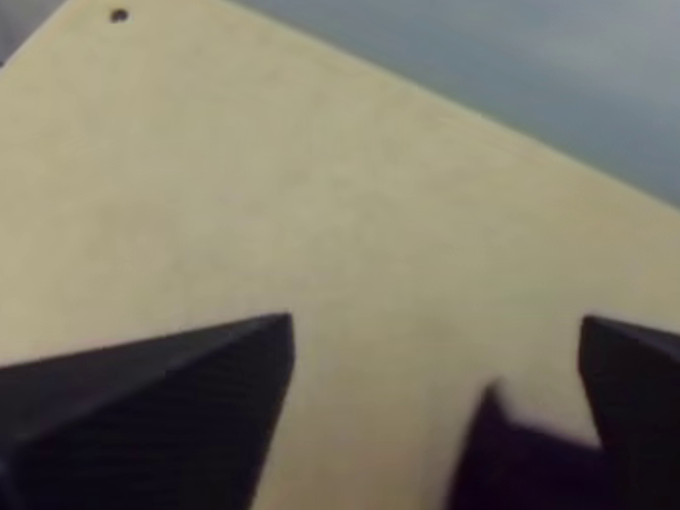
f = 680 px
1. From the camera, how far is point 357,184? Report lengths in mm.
approx. 211 millimeters
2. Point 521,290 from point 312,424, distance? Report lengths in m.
approx. 0.075 meters
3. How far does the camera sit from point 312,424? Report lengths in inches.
approx. 7.0 inches
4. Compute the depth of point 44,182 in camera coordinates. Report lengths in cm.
approx. 19.9 centimeters
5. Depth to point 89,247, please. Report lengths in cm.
approx. 19.3 centimeters
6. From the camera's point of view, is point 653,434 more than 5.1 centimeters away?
yes
